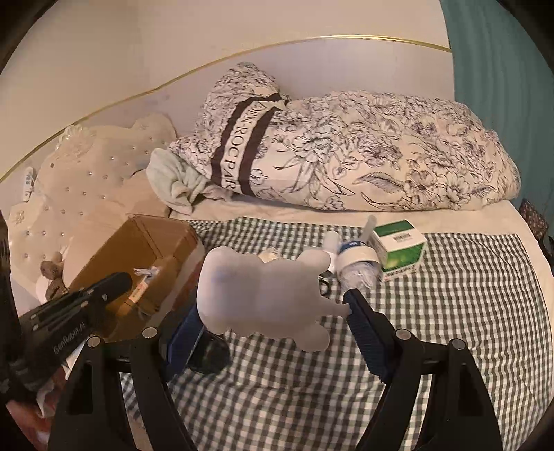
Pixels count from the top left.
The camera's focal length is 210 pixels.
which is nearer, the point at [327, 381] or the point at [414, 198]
the point at [327, 381]
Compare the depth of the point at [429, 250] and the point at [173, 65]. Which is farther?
the point at [173, 65]
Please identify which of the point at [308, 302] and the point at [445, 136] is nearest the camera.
the point at [308, 302]
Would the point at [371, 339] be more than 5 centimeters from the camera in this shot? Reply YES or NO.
YES
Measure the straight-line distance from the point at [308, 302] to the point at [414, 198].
49.2 centimeters
